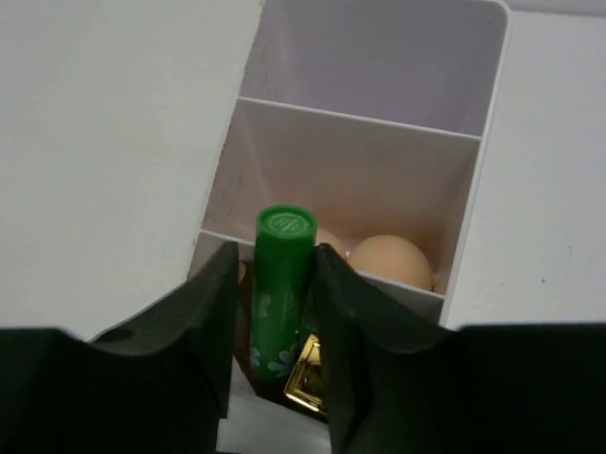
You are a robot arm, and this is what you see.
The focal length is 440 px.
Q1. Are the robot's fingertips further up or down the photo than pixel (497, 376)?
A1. up

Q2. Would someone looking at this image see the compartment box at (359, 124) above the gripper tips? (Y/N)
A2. Y

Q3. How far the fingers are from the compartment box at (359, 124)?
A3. approx. 2.2 in

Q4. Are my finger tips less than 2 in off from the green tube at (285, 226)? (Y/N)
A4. Y

